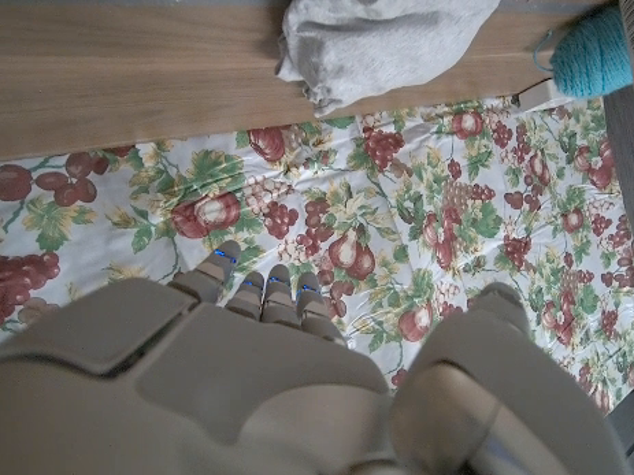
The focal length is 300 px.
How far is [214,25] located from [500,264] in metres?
0.697

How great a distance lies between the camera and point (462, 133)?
26.55 inches

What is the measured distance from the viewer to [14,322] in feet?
1.251

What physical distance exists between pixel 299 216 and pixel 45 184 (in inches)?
13.43

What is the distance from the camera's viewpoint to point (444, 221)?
0.640 metres

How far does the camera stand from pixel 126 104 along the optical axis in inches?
13.20

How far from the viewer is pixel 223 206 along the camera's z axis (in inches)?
18.51

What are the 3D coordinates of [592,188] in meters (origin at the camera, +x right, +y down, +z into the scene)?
(0.773, -0.128, 0.811)

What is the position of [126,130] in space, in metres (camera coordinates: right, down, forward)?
(-0.231, -0.120, 0.389)

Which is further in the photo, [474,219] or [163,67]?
[474,219]

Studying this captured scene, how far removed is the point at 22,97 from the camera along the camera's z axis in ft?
0.927

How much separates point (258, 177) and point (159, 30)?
262 millimetres

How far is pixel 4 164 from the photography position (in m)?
0.396

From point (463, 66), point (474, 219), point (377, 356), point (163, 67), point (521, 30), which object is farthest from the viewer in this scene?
point (474, 219)

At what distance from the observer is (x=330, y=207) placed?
1.824ft

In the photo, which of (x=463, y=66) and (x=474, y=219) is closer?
(x=463, y=66)

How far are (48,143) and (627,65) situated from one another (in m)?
0.737

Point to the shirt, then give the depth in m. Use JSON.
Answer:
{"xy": [373, 44], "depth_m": 0.241}
